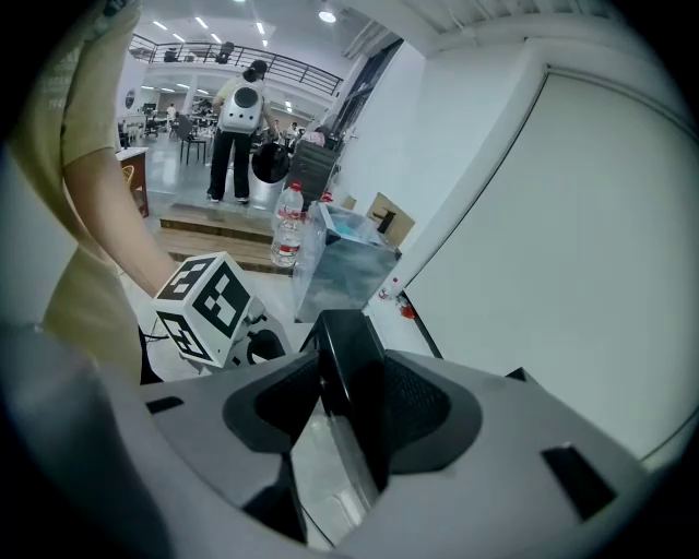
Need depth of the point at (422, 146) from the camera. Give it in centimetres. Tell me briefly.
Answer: From the lens, the point at (422, 146) is about 100.8 centimetres away.
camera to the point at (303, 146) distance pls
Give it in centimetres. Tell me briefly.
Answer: Looking through the camera, the point at (303, 146) is about 154.4 centimetres away.
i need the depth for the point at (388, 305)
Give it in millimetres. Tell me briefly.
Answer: In this image, the depth of the point at (388, 305) is roughly 1290 millimetres.
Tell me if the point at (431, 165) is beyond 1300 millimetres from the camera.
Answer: No
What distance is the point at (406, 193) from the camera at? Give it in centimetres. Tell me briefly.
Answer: From the viewpoint of this photo, the point at (406, 193) is 111.3 centimetres away.
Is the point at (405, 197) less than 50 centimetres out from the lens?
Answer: No
